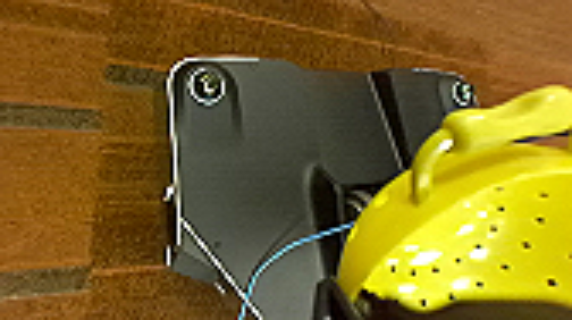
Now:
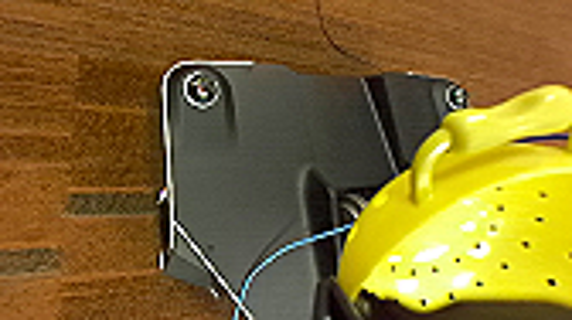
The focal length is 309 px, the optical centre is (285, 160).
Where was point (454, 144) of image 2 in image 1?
on the gripper
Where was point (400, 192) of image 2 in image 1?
on the gripper
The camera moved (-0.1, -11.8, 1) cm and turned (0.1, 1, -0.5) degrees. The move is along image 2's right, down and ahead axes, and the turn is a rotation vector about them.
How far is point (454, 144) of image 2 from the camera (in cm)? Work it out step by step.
In image 1: it moves with the camera, so can't triangulate
Estimated depth ≈ 13.0 cm
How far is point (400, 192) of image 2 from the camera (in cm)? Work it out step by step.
In image 1: it moves with the camera, so can't triangulate
Estimated depth ≈ 15.3 cm
